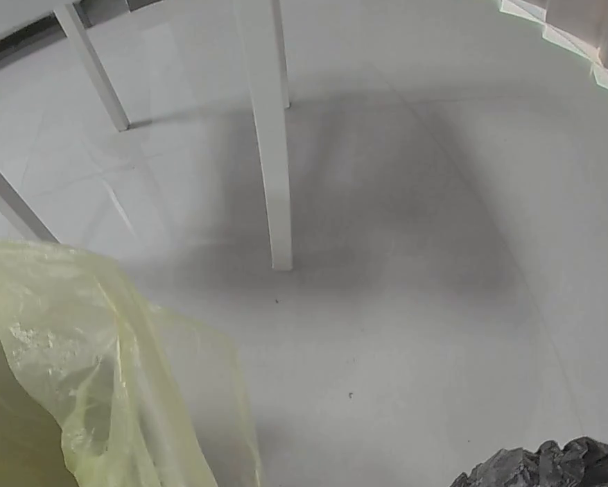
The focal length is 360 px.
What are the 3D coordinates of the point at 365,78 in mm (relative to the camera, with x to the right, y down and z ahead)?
(141, -342, 774)

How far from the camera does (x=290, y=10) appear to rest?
1.045 metres

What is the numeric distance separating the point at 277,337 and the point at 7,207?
37.5 cm

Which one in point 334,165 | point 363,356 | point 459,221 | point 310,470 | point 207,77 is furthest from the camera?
point 207,77

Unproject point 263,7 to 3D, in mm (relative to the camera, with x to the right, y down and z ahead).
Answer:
(-16, -160, 234)

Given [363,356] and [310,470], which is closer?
[310,470]

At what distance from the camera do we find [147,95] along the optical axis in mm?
782

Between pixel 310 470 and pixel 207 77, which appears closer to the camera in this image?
pixel 310 470

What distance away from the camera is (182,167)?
1.998 feet

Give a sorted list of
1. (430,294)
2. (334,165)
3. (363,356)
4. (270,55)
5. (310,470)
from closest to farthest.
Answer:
(270,55)
(310,470)
(363,356)
(430,294)
(334,165)

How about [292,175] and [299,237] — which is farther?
[292,175]

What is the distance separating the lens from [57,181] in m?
0.616

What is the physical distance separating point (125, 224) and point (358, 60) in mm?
632

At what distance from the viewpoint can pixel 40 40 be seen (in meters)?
1.255

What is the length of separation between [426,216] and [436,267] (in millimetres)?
86

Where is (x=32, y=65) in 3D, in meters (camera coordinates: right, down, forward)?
(-0.932, -0.739, 1.066)

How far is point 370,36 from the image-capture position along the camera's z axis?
35.83 inches

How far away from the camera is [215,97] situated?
74.6 cm

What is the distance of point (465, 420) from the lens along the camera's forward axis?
370 millimetres

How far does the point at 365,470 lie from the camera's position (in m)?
0.333

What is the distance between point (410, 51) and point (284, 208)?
0.689m

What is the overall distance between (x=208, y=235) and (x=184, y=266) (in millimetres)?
61

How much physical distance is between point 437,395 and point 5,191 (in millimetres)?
561
